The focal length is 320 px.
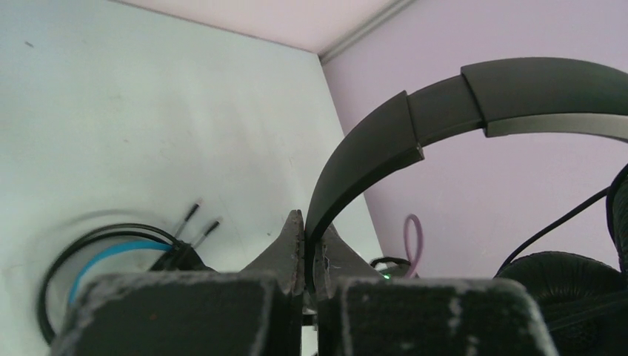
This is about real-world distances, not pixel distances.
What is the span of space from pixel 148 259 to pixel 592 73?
0.508 metres

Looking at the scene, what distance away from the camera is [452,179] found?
79.6cm

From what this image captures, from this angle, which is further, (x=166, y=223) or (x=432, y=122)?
(x=166, y=223)

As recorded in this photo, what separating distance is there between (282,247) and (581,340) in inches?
5.81

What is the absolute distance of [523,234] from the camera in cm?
71.1

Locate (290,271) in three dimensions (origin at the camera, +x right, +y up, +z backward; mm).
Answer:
(-6, -23, -78)

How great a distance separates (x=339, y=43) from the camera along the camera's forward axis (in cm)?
92.5

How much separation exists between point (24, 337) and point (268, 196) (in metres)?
0.402

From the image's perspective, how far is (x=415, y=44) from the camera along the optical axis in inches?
31.82

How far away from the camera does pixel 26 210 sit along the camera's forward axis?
14.79 inches

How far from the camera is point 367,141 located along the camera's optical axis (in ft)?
0.297

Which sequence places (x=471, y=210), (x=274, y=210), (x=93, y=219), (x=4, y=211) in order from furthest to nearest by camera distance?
(x=471, y=210), (x=274, y=210), (x=93, y=219), (x=4, y=211)

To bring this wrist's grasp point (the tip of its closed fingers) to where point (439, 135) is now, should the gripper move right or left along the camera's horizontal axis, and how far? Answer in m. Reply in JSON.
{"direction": "right", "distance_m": 0.032}

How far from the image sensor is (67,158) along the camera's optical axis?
42.0 cm

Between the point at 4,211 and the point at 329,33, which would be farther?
the point at 329,33

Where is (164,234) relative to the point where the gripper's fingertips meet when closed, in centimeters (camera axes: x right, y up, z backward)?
(-21.0, -6.1, -29.4)

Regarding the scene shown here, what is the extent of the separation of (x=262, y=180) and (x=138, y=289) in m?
0.627

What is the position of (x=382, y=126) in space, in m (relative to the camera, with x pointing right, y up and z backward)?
(0.018, 0.015, -0.089)

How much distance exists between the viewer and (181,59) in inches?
23.41

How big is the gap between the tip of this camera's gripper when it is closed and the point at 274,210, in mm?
514

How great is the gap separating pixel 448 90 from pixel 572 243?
0.782 meters

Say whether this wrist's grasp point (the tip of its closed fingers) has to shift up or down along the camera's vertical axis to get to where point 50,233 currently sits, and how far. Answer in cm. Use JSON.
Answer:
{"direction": "down", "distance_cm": 5.0}

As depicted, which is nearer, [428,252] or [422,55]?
[422,55]

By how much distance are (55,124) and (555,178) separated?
88.8 centimetres

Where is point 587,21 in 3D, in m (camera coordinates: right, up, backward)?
(0.514, 0.298, -0.599)

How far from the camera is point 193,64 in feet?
2.006

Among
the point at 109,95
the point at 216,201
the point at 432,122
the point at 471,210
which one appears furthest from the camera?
the point at 471,210
